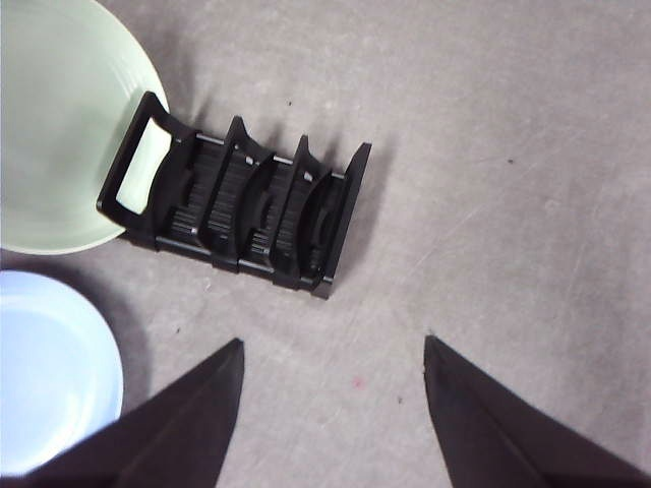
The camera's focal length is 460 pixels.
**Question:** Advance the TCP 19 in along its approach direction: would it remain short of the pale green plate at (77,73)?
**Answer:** no

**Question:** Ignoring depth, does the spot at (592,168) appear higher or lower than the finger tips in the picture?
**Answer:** higher

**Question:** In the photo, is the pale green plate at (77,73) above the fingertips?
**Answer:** yes

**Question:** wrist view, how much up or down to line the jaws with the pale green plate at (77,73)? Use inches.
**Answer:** 2.6 in up

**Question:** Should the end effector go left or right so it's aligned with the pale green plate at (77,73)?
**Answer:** left

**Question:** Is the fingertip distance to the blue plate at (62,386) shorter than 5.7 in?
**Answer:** no

